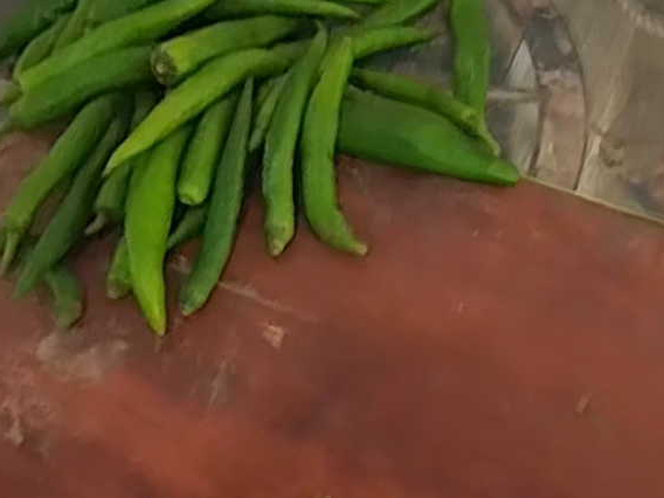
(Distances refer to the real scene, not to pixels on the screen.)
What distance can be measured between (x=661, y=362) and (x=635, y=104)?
0.182 meters

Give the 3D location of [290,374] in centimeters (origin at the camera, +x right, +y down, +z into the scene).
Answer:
(-2.1, 6.4, 44.0)

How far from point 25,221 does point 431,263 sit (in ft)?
0.749

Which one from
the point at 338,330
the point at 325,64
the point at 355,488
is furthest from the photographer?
the point at 325,64

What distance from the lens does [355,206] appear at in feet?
1.606

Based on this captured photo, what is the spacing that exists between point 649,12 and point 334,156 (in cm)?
24.2

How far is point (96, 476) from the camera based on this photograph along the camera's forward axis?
0.426 metres

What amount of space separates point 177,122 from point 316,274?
0.119 meters

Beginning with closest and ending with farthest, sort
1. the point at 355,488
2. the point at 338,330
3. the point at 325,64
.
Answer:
the point at 355,488
the point at 338,330
the point at 325,64

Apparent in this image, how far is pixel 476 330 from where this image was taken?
0.441m

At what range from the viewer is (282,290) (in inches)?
18.45

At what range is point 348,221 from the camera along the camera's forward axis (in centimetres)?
47.4

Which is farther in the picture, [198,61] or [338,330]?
[198,61]

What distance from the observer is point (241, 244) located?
1.581ft

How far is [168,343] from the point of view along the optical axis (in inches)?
18.05

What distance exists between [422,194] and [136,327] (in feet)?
0.575

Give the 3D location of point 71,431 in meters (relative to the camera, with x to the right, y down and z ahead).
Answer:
(-0.132, 0.093, 0.441)

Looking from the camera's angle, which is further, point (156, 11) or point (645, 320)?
point (156, 11)

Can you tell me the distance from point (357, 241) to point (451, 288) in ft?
0.188

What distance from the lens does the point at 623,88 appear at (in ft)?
1.748

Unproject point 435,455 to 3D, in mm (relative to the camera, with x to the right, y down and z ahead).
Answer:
(49, 98, 408)

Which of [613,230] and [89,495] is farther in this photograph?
[613,230]

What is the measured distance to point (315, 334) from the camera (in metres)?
0.451
